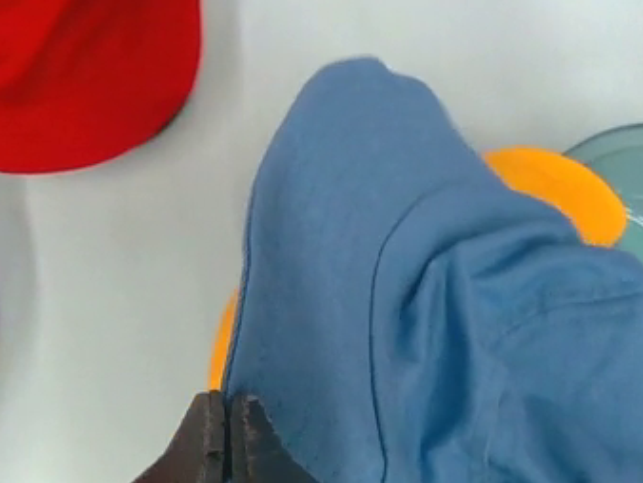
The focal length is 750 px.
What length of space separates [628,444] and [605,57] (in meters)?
0.42

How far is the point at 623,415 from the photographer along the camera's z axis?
0.23 m

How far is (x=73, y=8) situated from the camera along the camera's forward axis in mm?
410

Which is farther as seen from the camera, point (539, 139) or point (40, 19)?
point (539, 139)

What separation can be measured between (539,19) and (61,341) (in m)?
0.44

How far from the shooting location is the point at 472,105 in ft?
1.90

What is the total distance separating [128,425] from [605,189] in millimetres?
367

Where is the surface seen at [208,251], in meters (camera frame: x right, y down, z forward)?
(-0.088, 0.009, 0.571)

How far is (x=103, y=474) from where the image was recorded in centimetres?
54.8

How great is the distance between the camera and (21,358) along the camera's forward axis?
1.850ft

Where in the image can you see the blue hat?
(455, 350)

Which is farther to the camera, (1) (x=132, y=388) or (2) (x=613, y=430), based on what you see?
(1) (x=132, y=388)

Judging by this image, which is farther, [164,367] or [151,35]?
[164,367]

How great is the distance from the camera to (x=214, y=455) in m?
0.10

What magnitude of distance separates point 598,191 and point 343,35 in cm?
23.5

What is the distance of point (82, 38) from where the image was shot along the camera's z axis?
43.1 centimetres

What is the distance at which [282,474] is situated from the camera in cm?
9.5

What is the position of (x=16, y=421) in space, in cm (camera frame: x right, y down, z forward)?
(-24.1, 14.1, 55.5)
